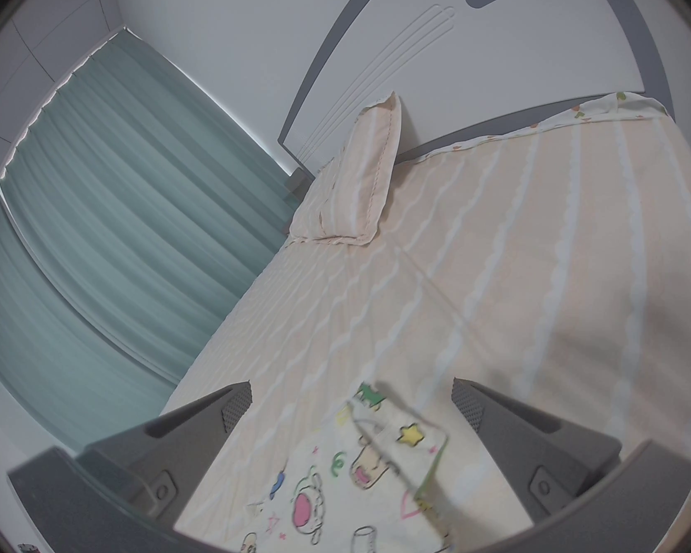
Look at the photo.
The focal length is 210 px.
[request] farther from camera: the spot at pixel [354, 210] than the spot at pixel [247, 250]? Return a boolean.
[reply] false
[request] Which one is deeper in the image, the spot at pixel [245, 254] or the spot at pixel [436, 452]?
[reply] the spot at pixel [245, 254]
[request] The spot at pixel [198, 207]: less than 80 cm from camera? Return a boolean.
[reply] false
